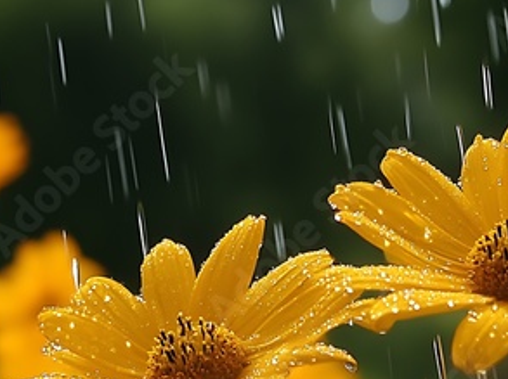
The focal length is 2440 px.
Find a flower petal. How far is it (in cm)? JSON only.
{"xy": [227, 270], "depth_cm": 44.2}
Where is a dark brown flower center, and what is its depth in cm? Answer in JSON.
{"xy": [193, 362], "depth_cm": 42.7}
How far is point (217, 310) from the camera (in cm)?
44.4
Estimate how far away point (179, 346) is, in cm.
42.8
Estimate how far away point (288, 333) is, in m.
0.424
